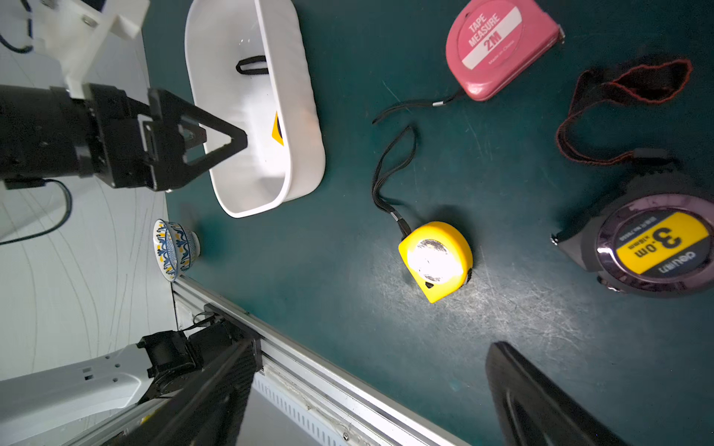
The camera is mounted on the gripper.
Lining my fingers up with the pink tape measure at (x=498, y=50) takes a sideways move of 8.9 centimeters right.
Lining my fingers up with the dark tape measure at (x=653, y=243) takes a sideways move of 14.8 centimeters right.
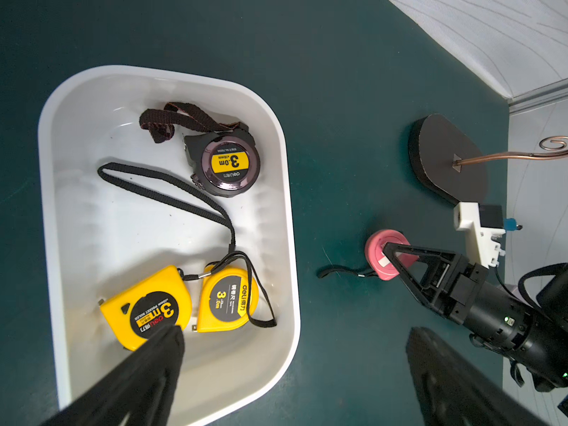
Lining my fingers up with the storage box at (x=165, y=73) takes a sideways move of 9.3 centimeters left.
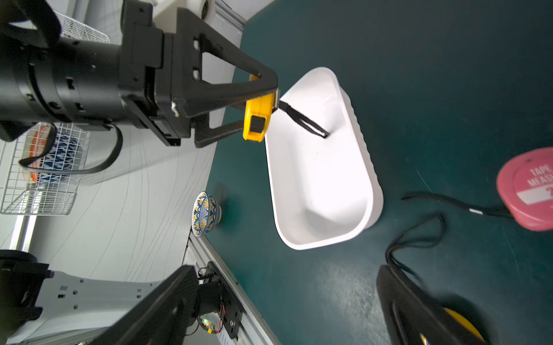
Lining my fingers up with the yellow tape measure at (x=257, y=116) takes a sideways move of 2.6 centimeters left.
